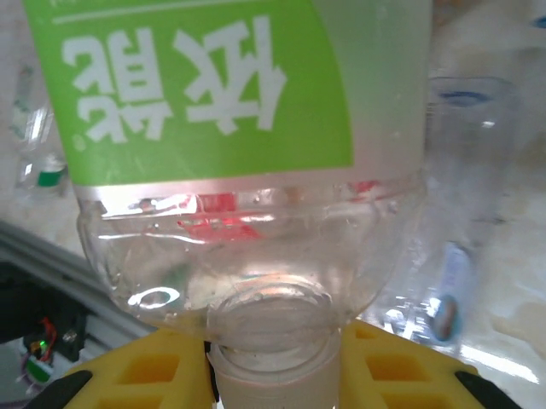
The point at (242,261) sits 7.2 cm from the camera.
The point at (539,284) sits 18.3 cm from the camera.
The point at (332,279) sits 7.6 cm from the camera.
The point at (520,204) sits 18.5 cm from the camera.
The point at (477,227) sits 19.6 cm from the camera.
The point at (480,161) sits 19.3 cm from the camera.
